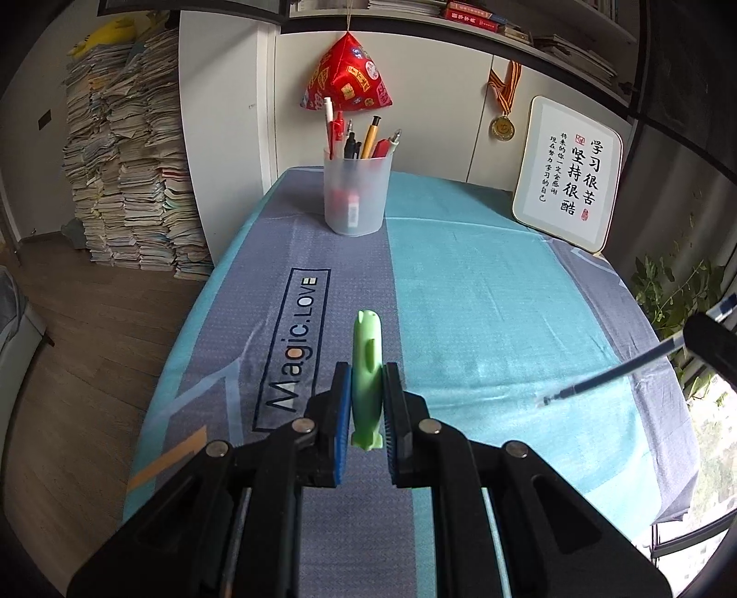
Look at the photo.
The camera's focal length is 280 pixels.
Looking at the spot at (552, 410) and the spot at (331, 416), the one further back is the spot at (552, 410).
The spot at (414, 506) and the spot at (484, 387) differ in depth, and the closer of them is the spot at (414, 506).
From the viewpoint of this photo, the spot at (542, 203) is 38 centimeters away.
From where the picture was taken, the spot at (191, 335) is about 20 centimeters away.
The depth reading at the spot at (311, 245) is 30 centimeters.
